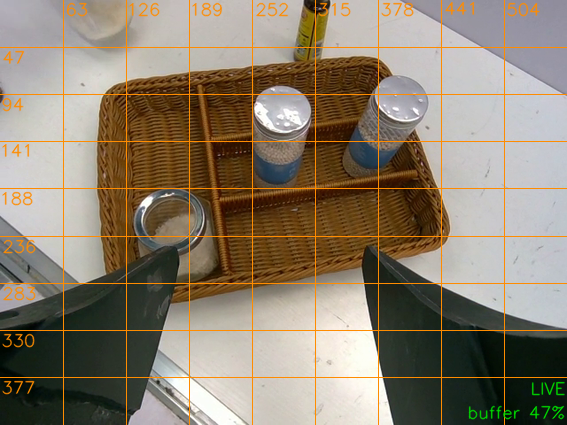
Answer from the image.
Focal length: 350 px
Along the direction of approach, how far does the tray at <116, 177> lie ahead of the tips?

21.9 cm

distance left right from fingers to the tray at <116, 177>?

19.8 cm to the left

